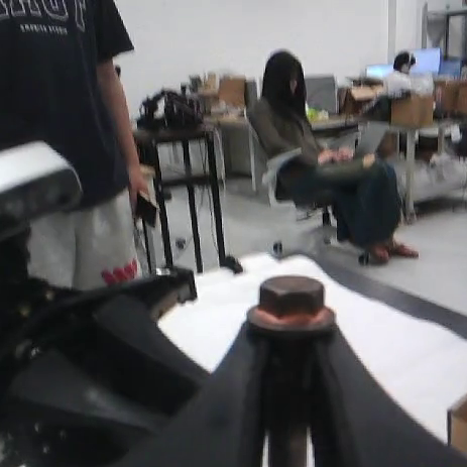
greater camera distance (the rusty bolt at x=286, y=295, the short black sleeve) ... The short black sleeve.
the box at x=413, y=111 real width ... 29 cm.
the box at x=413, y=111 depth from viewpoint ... 355 cm.
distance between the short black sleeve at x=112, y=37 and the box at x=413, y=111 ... 264 cm.
